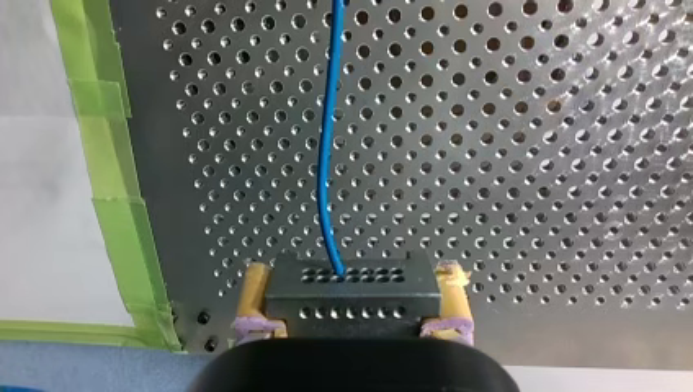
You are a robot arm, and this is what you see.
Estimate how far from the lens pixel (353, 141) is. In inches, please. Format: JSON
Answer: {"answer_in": 13}
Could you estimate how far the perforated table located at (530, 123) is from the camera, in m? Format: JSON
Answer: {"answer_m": 0.32}
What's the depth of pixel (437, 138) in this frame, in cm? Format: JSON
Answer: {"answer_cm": 33}
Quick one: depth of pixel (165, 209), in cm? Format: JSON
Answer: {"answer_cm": 38}
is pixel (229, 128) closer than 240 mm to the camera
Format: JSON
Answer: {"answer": false}
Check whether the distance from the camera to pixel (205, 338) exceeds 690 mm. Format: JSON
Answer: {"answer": false}
